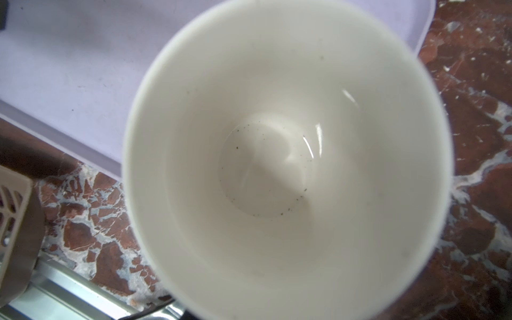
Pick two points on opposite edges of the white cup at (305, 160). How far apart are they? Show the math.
Physical size ≈ 8.4 cm
Opposite edges: (123, 160), (452, 160)
Size in the image = 452 − 123 = 329 px
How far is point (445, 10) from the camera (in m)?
0.139
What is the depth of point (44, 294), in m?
0.137
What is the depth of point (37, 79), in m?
0.145
